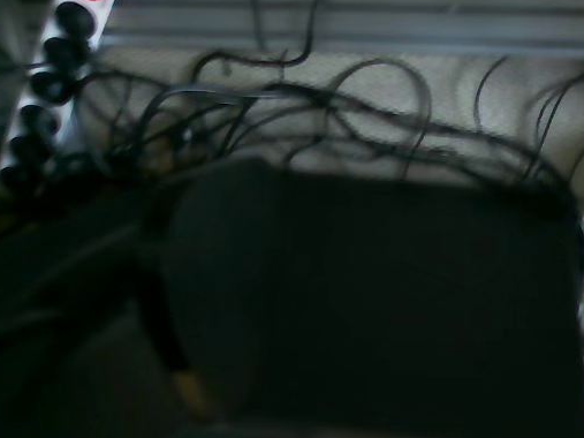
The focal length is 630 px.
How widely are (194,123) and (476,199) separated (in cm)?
38.1

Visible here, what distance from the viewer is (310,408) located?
346 millimetres

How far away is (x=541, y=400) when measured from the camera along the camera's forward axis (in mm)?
321

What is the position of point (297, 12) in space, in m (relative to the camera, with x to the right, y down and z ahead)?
(0.010, -0.229, 0.725)

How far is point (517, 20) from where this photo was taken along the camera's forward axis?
24.60 inches

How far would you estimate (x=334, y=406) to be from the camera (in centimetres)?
34.5

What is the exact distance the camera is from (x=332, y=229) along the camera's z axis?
1.956 feet

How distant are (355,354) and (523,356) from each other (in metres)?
0.10

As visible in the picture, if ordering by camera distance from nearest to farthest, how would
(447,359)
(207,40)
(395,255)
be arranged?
(447,359) → (395,255) → (207,40)

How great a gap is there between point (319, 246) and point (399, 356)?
19.6 cm

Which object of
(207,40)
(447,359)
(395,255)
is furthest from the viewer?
(207,40)

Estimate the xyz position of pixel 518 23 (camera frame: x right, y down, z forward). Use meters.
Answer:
(0.234, -0.207, 0.626)

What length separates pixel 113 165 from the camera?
87.3cm

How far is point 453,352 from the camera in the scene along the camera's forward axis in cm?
37.7

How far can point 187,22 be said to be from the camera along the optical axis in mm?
784

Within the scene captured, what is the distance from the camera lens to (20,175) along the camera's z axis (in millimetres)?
820

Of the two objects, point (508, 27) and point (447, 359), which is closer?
point (447, 359)

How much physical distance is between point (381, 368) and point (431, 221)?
0.26 meters

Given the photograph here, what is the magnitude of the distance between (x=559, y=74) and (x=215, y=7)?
395 millimetres

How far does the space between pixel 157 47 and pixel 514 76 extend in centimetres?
42.0

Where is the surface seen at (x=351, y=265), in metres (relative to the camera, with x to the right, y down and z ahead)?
(0.050, 0.038, 0.519)

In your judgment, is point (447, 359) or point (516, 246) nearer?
point (447, 359)

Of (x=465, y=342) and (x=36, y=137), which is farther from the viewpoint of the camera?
(x=36, y=137)
